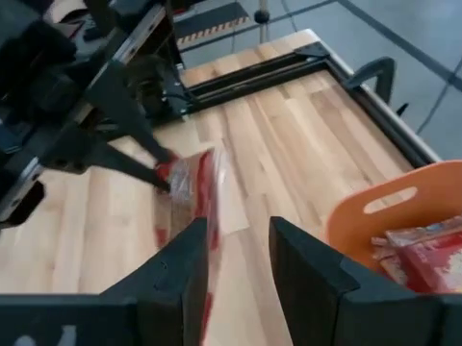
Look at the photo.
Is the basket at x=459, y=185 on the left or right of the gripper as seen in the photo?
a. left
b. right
b. right
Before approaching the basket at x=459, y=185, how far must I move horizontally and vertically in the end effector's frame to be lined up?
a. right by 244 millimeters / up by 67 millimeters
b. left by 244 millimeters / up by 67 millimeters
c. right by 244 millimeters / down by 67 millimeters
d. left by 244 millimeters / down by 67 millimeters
c. right by 244 millimeters / down by 67 millimeters
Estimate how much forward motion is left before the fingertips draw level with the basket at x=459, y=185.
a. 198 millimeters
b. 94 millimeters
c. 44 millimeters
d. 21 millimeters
a. 198 millimeters
